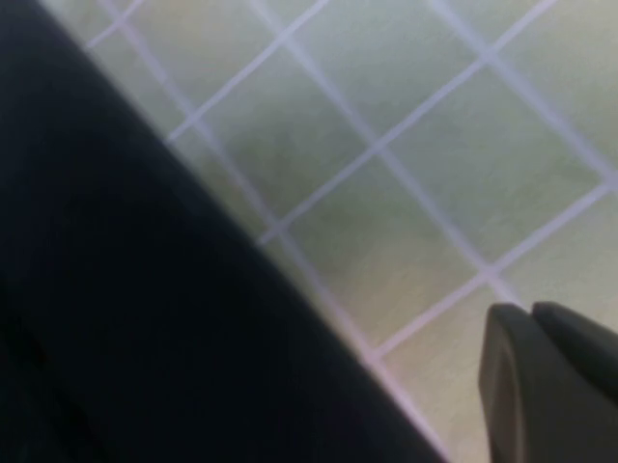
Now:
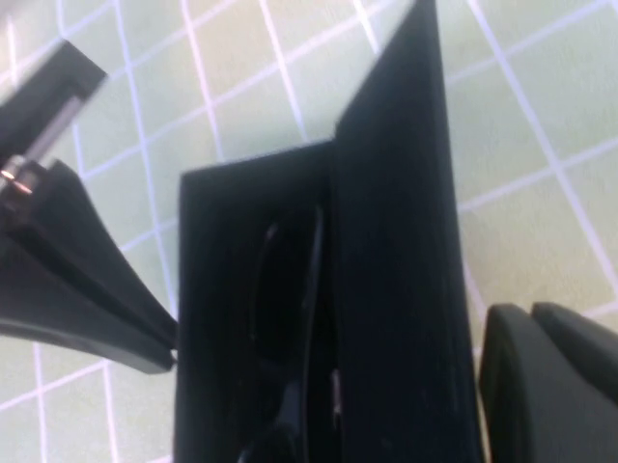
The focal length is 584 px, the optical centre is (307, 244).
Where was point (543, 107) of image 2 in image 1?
[169, 58]
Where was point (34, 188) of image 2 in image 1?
out of view
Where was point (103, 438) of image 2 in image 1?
out of view
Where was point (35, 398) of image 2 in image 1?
out of view
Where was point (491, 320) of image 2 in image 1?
on the gripper
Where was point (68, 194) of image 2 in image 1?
out of view
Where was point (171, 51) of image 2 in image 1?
out of view
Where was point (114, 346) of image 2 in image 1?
out of view
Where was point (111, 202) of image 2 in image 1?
out of view
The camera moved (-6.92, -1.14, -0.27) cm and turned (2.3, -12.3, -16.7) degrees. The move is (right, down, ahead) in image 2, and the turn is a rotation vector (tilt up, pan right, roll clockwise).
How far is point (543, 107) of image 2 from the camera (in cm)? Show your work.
Same point in image 1: (169, 58)
Lens distortion: small
Corrected for the turn = (169, 58) rotated by (-2.3, 12.3, 16.7) degrees = (350, 73)
Disparity in x = 350 − 543 = -193 px
Pixels from centre = 350 − 307 = 43 px
Depth = (focal length × move right − pixels from centre × move ahead) ÷ disparity = (584 × (-6.92) − 43 × (-0.27)) ÷ (-193) = (-4041.28 − (-11.61)) ÷ (-193) = -4029.67 ÷ (-193) = 20.9 cm
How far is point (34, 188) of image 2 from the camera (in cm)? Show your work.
Same point in image 1: out of view, so can't triangulate
Depth by eye ≈ 18.1 cm
